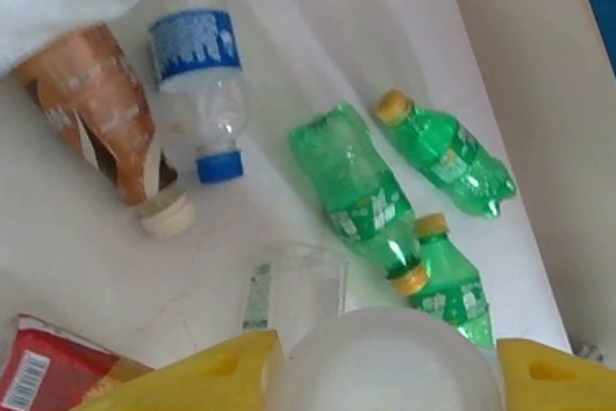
Prompt: To grasp the green bottle at x=438, y=146, what opening width is needed?
A) 5.6 cm
B) 8.9 cm
Response: A)

Prompt: Give me the range from the camera to the green bottle at x=438, y=146.
A) 37.1 cm
B) 58.4 cm
Response: B)

Prompt: Estimate how far from the lens the translucent bottle at x=194, y=40 is.
A) 41.9 cm
B) 67.0 cm
Response: A)

